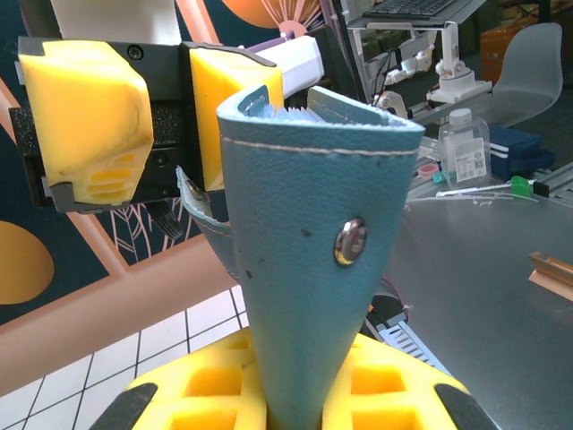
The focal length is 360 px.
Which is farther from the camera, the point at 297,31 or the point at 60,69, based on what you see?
the point at 297,31

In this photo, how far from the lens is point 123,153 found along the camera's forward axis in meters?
0.095

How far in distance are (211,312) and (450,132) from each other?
1.990ft

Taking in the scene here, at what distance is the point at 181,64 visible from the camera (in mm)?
159

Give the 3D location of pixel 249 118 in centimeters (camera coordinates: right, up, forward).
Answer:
(-0.5, 1.3, 4.7)

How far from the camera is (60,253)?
694 mm

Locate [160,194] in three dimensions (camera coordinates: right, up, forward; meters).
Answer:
(-0.059, 0.011, 0.168)

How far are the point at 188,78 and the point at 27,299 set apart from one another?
766 millimetres

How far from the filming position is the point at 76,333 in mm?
754

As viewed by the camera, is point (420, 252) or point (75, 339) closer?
point (420, 252)

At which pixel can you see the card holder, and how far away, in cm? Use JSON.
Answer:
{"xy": [308, 261], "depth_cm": 5.1}

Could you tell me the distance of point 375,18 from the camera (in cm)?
62.1

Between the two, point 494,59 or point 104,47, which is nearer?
point 104,47

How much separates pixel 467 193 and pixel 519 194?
9.4 cm

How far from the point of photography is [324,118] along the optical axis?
0.089 meters

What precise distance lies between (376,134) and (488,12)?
4.423 m

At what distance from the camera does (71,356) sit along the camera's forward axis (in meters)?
0.764

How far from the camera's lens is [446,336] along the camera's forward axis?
1.580 feet
